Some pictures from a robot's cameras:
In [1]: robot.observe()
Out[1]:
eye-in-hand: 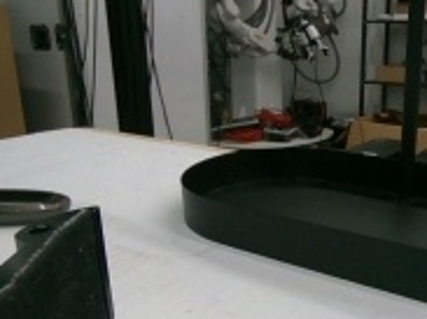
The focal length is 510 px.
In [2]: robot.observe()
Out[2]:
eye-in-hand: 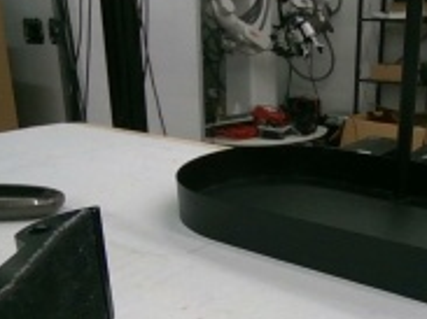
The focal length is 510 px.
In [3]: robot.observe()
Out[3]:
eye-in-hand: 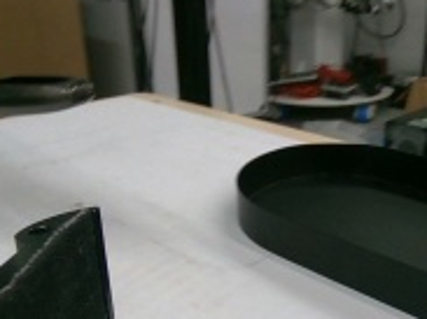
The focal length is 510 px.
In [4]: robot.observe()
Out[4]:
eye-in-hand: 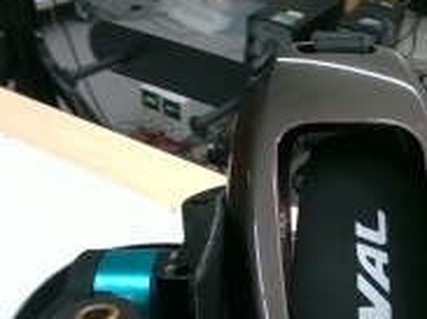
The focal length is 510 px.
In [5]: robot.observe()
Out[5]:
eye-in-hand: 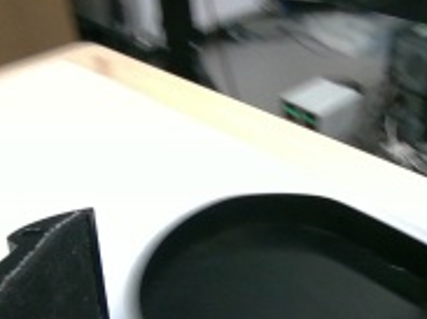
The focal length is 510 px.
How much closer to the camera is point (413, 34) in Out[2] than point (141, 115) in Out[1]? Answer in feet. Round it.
4 ft

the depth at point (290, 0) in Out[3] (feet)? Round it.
Approx. 10 ft

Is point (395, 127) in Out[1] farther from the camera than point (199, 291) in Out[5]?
Yes

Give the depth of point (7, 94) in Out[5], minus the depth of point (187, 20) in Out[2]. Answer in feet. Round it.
-7 ft

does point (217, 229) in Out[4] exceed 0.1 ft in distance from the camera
Yes

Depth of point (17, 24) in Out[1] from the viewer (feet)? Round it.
Approx. 8 ft

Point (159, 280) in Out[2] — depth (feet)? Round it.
Approx. 1 ft

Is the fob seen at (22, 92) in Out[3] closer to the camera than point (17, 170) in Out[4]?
Yes

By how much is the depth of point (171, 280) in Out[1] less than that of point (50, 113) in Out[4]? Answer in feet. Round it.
1 ft

